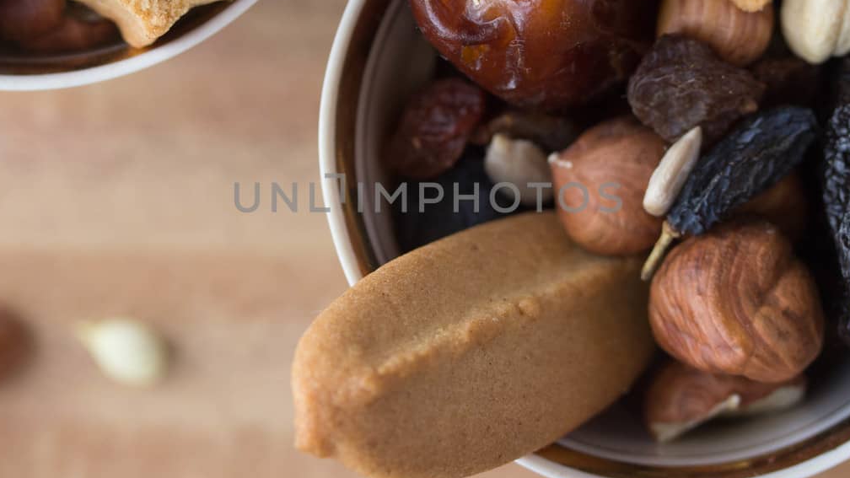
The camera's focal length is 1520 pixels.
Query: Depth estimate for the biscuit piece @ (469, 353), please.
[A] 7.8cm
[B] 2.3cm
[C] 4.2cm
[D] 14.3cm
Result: D
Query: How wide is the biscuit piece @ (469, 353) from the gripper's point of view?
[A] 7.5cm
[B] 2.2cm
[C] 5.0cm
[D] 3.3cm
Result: B
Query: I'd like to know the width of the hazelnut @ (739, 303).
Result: 1.5cm.
